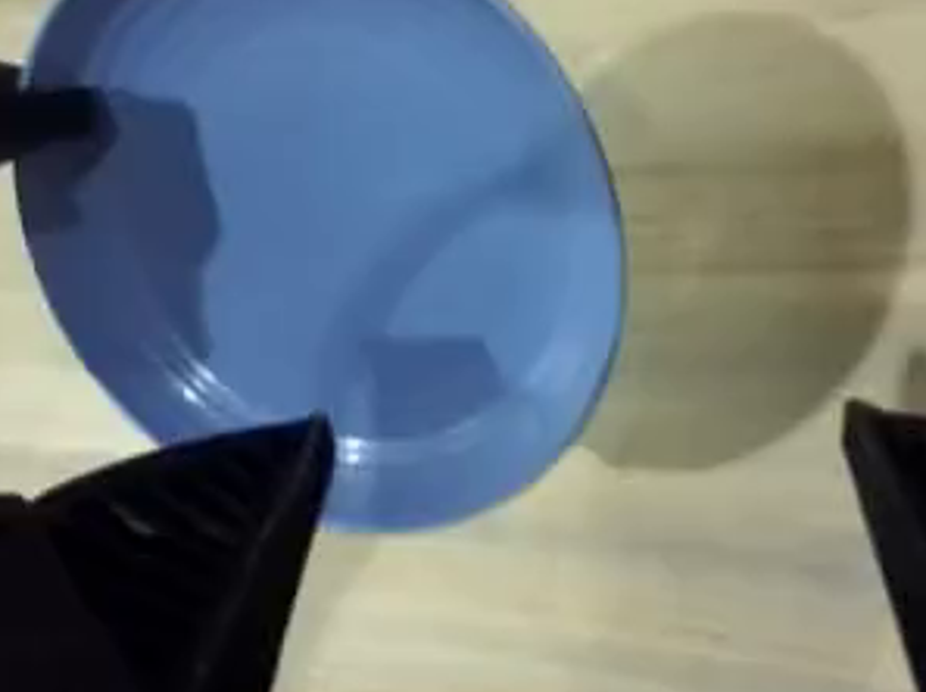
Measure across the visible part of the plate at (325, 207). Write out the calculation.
Physical size ≈ 17.4 cm
Opposite edges: (30, 59), (616, 352)
Apparent size = sqrt((616 - 30)^2 + (352 - 59)^2) = 655 px
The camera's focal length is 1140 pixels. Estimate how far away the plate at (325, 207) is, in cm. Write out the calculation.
Depth = focal length * physical size / apparent size = 1140 * 17.4 / 655 = 30.3 cm
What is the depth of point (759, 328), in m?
0.42
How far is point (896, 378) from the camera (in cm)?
39.6
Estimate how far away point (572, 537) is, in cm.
46.9
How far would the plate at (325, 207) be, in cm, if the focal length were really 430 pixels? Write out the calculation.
Depth = focal length * physical size / apparent size = 430 * 17.4 / 655 = 11.4 cm
